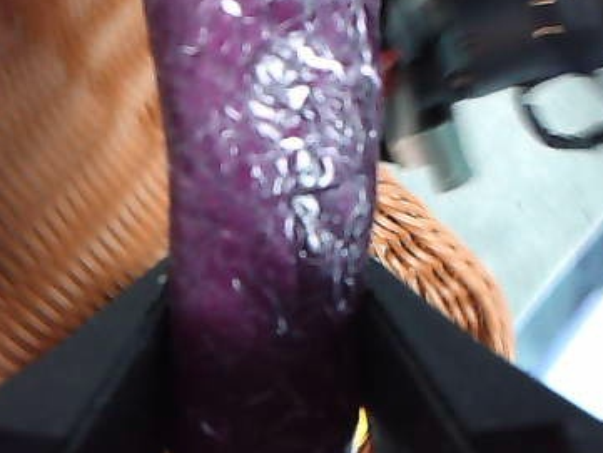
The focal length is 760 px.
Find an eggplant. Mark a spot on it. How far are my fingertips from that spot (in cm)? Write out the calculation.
Where the fingertips would meet: at (266, 278), depth ≈ 13.3 cm
Eggplant: at (256, 89), depth ≈ 9.3 cm
Ahead = object depth - fingertip depth = 9.3 - 13.3 = -4.0 cm
Right of the fingertips ≈ -0.1 cm
Down from the fingertips ≈ -3.1 cm
Distance = √(ahead² + right² + down²) = √((-4.0)² + (-0.1)² + (-3.1)²) = 5.1 cm
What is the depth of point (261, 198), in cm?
9.5
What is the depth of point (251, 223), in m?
0.095
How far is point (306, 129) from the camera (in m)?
0.095
